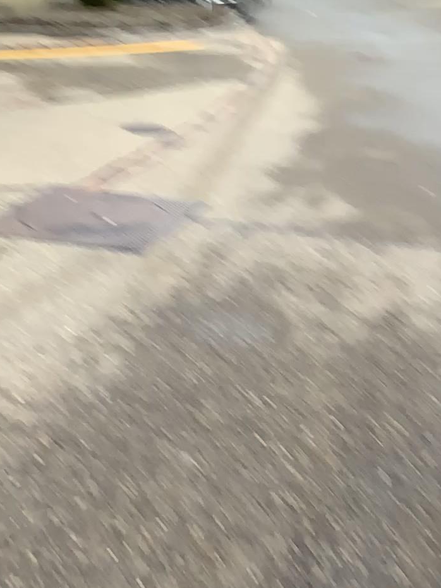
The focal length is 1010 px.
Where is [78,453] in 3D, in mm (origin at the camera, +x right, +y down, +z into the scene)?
(-375, 420, 2650)

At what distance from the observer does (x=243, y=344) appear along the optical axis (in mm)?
3339

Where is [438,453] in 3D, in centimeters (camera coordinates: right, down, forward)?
(58, 43, 270)

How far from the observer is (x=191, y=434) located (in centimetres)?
276

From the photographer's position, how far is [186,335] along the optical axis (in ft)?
11.1

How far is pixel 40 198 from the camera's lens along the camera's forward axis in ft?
16.2

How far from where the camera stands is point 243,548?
2272mm

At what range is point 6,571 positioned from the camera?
2176mm

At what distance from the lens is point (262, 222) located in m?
4.68

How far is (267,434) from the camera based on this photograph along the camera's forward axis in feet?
9.11

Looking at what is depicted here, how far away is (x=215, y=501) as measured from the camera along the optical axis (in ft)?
8.04
